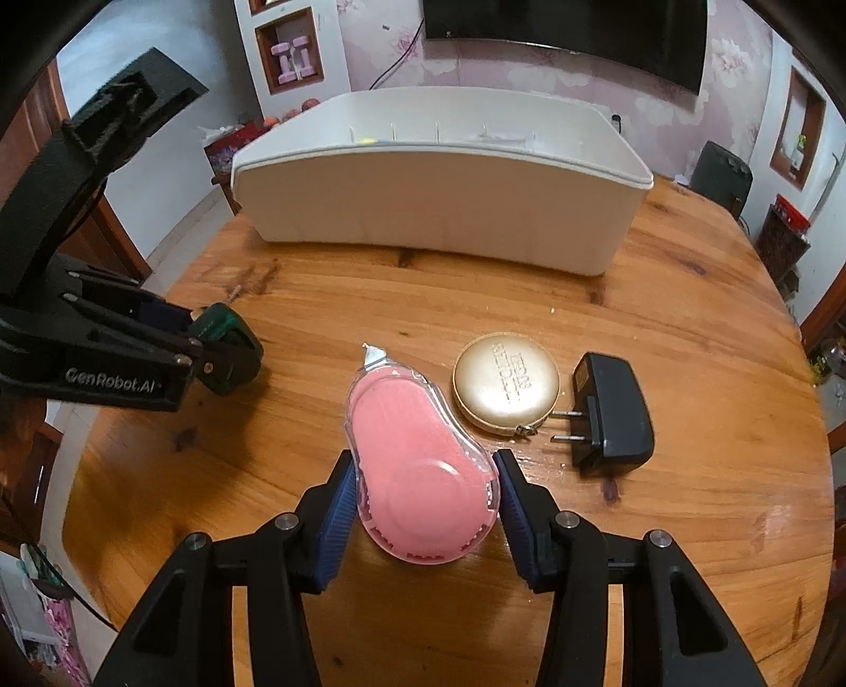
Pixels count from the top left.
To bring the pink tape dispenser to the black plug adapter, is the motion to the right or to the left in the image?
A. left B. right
B. right
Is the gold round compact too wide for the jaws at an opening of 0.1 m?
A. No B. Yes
A. No
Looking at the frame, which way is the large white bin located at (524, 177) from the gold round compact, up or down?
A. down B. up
B. up
